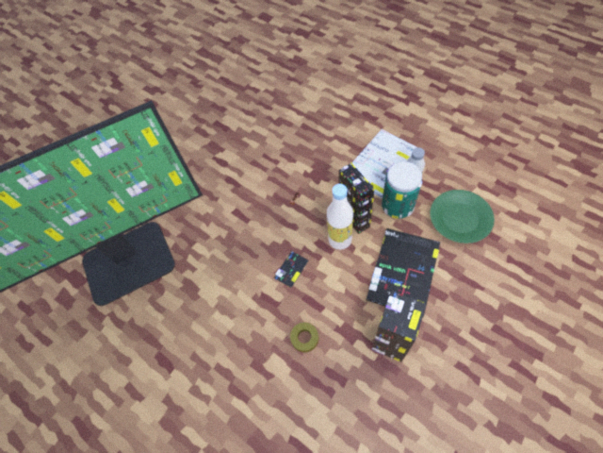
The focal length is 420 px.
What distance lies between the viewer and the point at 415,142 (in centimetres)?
121.8

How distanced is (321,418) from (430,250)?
470mm

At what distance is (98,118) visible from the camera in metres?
1.376

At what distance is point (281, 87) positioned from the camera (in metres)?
1.372

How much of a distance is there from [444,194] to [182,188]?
2.193 ft

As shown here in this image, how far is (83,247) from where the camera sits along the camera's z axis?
974mm

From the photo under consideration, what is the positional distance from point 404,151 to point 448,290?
0.414 metres

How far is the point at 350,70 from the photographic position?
1382mm

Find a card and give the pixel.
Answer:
(291,269)

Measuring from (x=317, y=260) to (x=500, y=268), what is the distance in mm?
444

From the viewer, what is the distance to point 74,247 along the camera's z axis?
96.0 cm

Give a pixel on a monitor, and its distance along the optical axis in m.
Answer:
[95,204], 0.887 m

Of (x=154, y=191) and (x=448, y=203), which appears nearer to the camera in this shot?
(x=154, y=191)

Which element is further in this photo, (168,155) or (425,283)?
(425,283)

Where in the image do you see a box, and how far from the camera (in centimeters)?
(399,326), 77.4 centimeters

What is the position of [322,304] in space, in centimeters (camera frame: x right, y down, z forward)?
(5.1, 18.8, 101.3)

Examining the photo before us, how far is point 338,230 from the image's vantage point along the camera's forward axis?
0.988m

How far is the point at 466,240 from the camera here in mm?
1044

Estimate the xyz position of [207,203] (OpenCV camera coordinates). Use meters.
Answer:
(-0.264, -0.065, 1.180)
